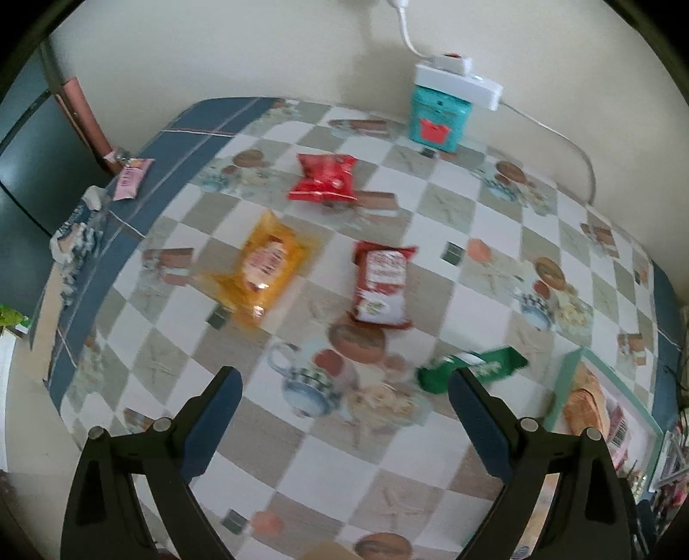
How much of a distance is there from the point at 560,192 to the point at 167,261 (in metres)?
0.572

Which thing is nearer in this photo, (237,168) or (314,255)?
(314,255)

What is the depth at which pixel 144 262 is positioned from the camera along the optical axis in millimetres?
266

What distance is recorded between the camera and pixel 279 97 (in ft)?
1.338

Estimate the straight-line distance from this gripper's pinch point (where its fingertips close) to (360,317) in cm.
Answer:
8.2

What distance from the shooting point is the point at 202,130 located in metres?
0.382

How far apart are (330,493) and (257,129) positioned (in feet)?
1.619

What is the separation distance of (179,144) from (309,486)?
564mm

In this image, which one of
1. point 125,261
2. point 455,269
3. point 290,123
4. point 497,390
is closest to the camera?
point 497,390

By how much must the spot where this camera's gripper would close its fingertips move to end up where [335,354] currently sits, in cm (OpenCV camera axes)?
(-0.7, 1.4, 9.0)

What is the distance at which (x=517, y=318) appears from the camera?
223mm

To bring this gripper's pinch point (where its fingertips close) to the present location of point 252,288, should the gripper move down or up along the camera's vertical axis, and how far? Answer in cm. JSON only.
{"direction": "up", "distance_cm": 4.1}

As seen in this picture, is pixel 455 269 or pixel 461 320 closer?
pixel 461 320

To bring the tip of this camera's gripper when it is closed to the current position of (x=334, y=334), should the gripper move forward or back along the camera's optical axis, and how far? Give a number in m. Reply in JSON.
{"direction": "forward", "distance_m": 0.097}

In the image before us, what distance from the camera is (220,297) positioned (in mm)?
213

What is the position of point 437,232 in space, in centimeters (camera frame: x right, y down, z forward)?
(10.0, -6.8, 26.5)

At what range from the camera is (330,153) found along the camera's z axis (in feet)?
1.061

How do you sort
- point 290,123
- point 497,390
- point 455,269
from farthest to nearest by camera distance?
point 290,123, point 455,269, point 497,390

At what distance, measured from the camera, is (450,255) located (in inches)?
9.97

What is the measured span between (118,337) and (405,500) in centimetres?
34.7

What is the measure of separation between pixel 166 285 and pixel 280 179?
0.190m

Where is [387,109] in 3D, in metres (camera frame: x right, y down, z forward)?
(0.074, -0.312, 0.358)

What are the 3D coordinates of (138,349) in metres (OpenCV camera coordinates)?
(-0.225, 0.058, 0.223)

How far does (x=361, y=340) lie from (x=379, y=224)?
125mm

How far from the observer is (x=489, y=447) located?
6.9cm

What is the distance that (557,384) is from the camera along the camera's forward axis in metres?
0.192

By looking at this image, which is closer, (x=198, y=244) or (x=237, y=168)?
(x=198, y=244)
